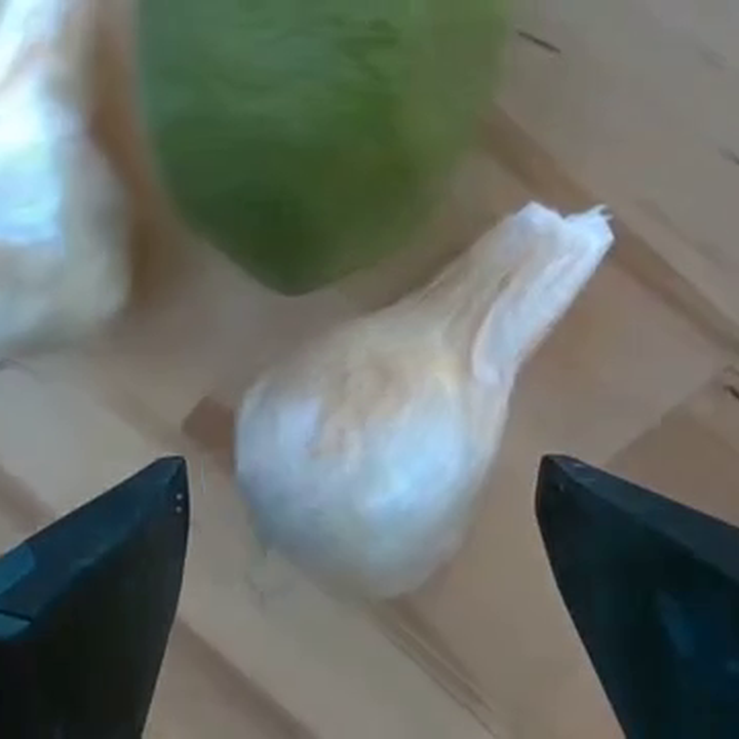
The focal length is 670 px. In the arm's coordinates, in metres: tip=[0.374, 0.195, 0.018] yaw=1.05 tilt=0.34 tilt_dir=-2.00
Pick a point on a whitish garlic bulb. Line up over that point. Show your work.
Whitish garlic bulb: pixel (376, 456)
Spot straight below the gripper: (376, 483)
Error right in the picture ~ 0.002 m
Error up in the picture ~ 0.010 m
Picture right, in the arm's axes = (cos(yaw), sin(yaw)) = (cos(1.05), sin(1.05)) = (0.498, 0.867)
Picture up, in the arm's axes = (-sin(yaw), cos(yaw)) = (-0.867, 0.498)
Move = error right * picture right + error up * picture up = 0.002 * (0.498, 0.867) + 0.010 * (-0.867, 0.498) = (-0.008, 0.007) m
Goal = tip + move = (0.374, 0.195) + (-0.008, 0.007) = (0.366, 0.202) m
Length of the move = sqrt((-0.008)**2 + 0.007**2) = 0.011 m
Lined up to begin with (within 0.02 m)? 0.011 < 0.02, so yes
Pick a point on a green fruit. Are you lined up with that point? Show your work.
Green fruit: pixel (304, 120)
Spot straight below the gripper: (376, 483)
Error right in the picture ~ -0.007 m
Error up in the picture ~ 0.056 m
Picture right, in the arm's axes = (cos(yaw), sin(yaw)) = (cos(1.05), sin(1.05)) = (0.498, 0.867)
Picture up, in the arm's axes = (-sin(yaw), cos(yaw)) = (-0.867, 0.498)
Move = error right * picture right + error up * picture up = -0.007 * (0.498, 0.867) + 0.056 * (-0.867, 0.498) = (-0.052, 0.022) m
Goal = tip + move = (0.374, 0.195) + (-0.052, 0.022) = (0.322, 0.217) m
Length of the move = sqrt((-0.052)**2 + 0.022**2) = 0.056 m
Lined up (within 0.02 m)? 0.056 >= 0.02, so no
